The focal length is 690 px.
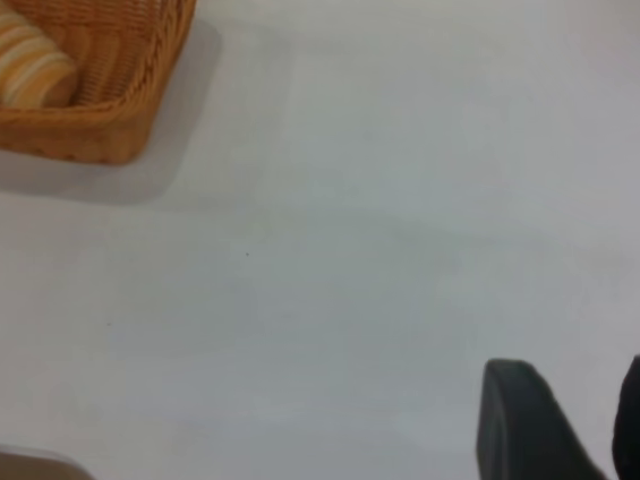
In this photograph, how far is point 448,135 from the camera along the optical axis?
55.7cm

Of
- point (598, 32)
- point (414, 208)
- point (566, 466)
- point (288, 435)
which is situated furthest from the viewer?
point (598, 32)

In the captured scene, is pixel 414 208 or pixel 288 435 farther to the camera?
pixel 414 208

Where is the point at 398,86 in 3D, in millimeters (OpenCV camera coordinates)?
(66, -129, 582)

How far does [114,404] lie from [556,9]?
518 mm

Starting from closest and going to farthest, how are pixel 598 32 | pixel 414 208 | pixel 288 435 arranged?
pixel 288 435
pixel 414 208
pixel 598 32

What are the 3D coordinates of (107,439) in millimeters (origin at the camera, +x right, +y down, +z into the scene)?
(-127, 120, 411)

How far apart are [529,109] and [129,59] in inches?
13.08

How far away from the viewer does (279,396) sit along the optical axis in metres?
0.434

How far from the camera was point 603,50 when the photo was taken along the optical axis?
2.045 ft

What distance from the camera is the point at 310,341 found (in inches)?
17.93

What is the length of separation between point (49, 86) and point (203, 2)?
18.3 centimetres

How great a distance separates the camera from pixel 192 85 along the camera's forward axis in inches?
22.19

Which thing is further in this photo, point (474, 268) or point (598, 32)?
point (598, 32)

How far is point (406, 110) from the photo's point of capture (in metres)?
0.568

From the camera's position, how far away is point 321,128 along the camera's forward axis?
552 millimetres

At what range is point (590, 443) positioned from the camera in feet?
1.428

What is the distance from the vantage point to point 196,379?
0.435 meters

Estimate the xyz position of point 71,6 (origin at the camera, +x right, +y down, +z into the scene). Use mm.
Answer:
(-206, -195, 572)

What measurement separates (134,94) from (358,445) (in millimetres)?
272

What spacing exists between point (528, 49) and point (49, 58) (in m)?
0.399

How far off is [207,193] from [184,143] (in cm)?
5.1

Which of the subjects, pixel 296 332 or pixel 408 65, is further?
pixel 408 65
